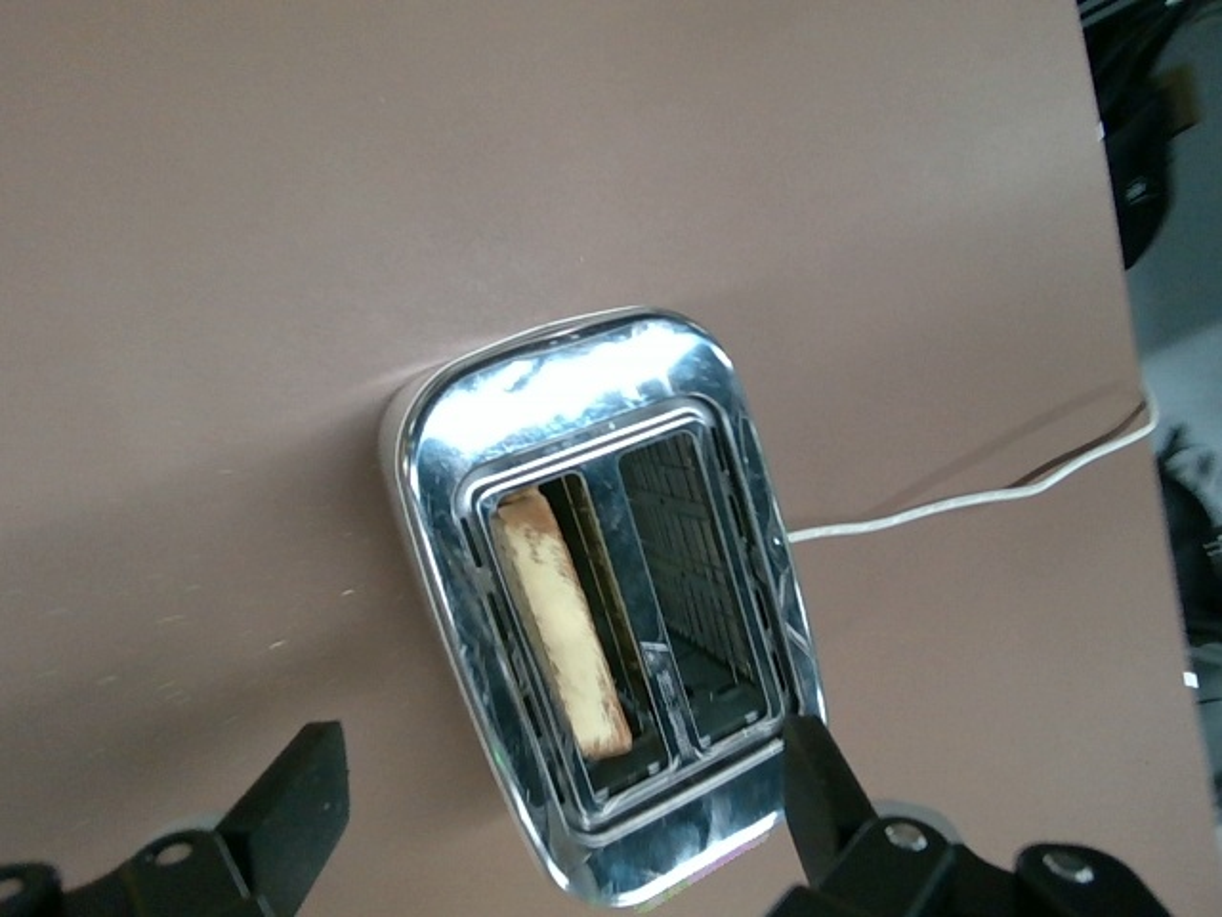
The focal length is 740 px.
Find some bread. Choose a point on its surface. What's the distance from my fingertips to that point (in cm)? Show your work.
Where the fingertips would meet: at (567, 730), depth ≈ 16.4 cm
Bread: at (537, 562), depth ≈ 31.0 cm
Forward = object depth - fingertip depth = 31.0 - 16.4 = 14.6 cm
Right of the fingertips ≈ -2.2 cm
Down from the fingertips ≈ -1.7 cm
Total distance = √(forward² + right² + down²) = √(14.6² + (-2.2)² + (-1.7)²) = 14.9 cm
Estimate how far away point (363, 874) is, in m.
0.455
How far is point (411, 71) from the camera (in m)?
0.437
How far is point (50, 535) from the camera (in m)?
0.388
